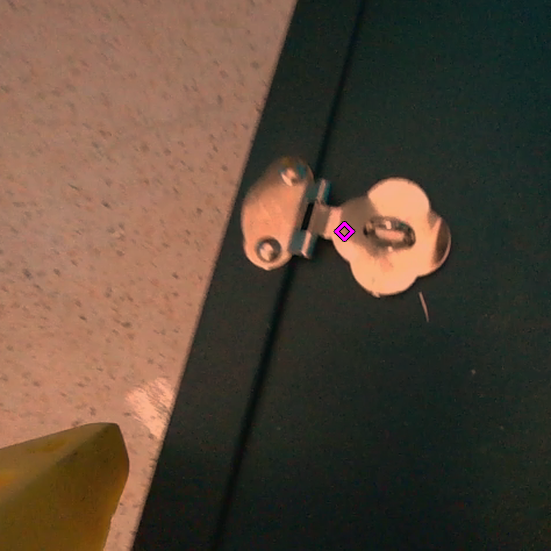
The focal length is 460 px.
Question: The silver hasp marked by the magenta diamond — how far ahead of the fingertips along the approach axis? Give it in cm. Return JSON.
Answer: {"result_cm": 1.3}

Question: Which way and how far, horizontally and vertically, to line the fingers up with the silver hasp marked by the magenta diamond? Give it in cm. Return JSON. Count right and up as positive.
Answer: {"right_cm": -0.1, "up_cm": 4.1}

